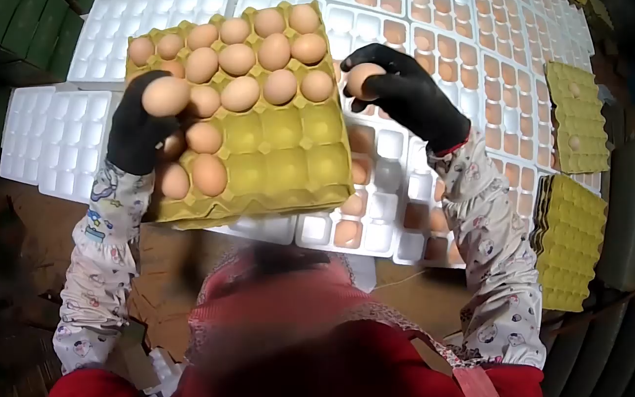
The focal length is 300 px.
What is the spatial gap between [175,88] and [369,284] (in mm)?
441

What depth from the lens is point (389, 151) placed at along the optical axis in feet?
1.815

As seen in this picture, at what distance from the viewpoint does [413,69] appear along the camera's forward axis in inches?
10.73

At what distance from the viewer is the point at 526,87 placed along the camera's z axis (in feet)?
1.981

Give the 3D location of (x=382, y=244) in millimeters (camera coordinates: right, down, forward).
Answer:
(125, 88, 565)

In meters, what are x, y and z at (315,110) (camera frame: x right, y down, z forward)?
(-0.001, -0.112, 0.376)

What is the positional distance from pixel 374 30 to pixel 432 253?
0.469 metres

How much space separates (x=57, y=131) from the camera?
47.0 centimetres

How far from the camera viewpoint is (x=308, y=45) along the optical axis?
350mm

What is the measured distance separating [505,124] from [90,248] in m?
0.771

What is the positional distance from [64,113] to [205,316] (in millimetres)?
580

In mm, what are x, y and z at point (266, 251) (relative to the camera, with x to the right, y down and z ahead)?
(-90, 97, 538)

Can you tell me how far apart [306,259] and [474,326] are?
293 millimetres

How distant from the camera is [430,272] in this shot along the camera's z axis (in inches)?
59.33

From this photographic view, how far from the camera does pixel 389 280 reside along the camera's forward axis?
144.6cm

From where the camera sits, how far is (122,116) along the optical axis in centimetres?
24.2

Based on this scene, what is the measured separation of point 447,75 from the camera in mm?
585
